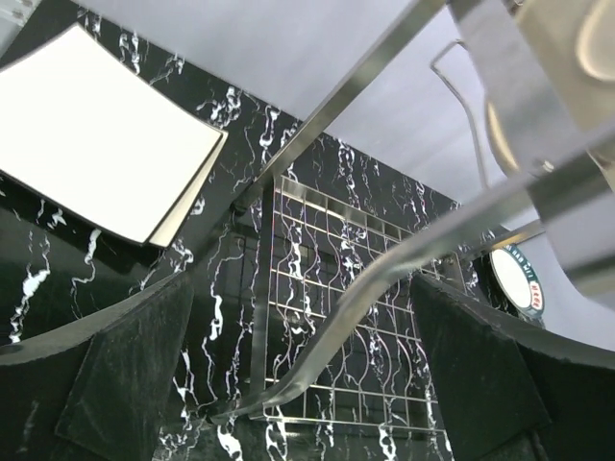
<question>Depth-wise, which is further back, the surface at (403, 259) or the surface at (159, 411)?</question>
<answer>the surface at (403, 259)</answer>
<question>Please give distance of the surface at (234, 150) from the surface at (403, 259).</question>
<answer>406 millimetres</answer>
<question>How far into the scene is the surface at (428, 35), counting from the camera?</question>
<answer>557 millimetres</answer>
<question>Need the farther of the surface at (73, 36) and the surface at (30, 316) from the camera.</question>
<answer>the surface at (73, 36)</answer>
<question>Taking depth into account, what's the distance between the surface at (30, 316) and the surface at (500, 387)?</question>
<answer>377 millimetres</answer>
